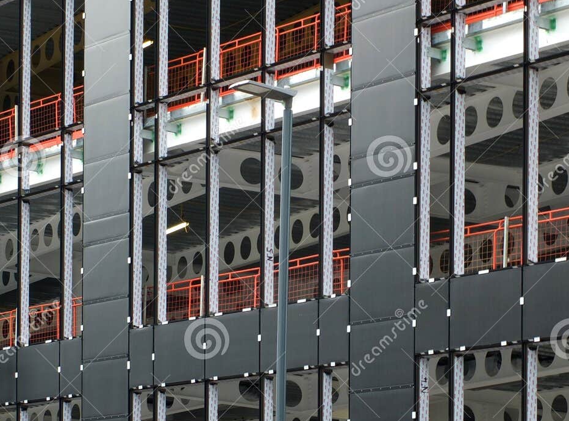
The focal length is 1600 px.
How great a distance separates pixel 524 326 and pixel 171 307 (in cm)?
1108

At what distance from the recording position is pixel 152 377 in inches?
1498

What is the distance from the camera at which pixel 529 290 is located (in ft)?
99.7

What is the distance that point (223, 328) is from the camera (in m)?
36.7

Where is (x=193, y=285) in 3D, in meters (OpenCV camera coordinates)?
(-2.25, 1.83, 39.33)

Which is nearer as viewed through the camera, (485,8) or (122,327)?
(485,8)

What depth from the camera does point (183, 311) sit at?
38370mm

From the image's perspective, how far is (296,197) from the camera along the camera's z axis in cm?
4222

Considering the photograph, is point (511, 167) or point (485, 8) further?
point (511, 167)

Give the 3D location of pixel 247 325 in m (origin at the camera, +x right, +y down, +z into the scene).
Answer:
(-0.83, 2.60, 36.19)

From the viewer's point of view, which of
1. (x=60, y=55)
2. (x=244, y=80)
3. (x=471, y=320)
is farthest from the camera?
(x=60, y=55)

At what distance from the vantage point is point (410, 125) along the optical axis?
32927 mm

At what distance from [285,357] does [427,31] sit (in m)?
9.43

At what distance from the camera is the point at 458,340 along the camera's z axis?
31.5 meters

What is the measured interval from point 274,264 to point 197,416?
694 cm

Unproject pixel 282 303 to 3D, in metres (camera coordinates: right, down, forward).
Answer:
(-0.04, 1.56, 26.82)

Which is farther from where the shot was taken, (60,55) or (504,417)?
(60,55)

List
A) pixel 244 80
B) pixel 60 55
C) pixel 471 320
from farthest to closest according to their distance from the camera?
pixel 60 55
pixel 244 80
pixel 471 320

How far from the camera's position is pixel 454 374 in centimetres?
3146

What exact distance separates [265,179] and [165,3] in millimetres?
5737

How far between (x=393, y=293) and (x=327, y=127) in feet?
14.4

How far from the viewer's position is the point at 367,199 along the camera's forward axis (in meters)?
33.6

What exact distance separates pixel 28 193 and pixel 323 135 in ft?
37.3
